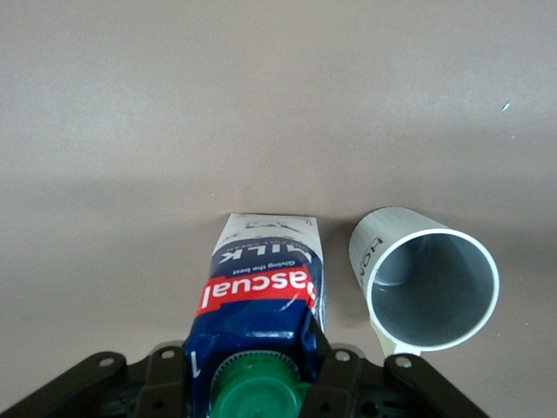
The cup @ 423,282 is at a depth of 28.1 cm.
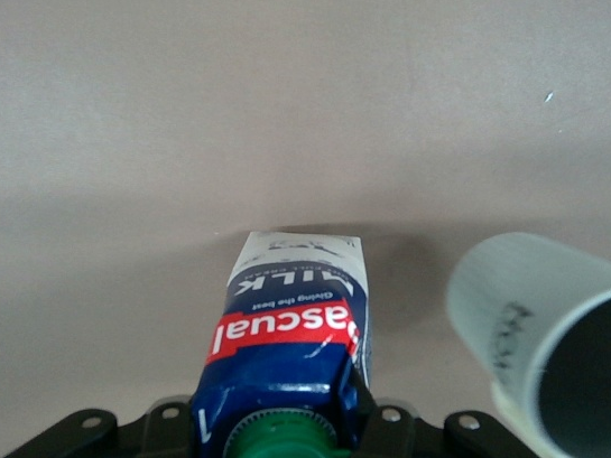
The surface at 148,216 is at a depth of 31.4 cm.
